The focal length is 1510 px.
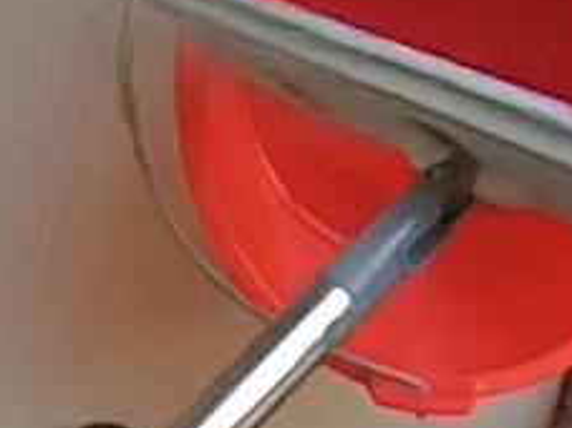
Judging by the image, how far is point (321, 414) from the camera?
3.558 ft

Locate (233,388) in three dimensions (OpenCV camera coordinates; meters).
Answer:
(-0.019, 0.063, 0.556)

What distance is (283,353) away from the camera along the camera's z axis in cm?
56.0

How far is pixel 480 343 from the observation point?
2.821 ft

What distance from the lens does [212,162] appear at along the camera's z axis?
0.835 meters

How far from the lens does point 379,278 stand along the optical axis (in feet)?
1.896

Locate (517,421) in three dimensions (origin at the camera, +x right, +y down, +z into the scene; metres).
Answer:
(0.165, 0.148, 1.074)

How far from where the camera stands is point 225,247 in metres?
0.815

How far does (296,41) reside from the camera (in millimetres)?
612

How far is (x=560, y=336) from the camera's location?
837mm

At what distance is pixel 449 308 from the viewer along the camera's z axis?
0.885 metres

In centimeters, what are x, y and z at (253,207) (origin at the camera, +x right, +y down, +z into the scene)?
(-1.8, -0.4, 86.7)

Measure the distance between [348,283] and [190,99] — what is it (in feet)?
0.836

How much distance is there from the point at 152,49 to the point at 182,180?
0.232ft
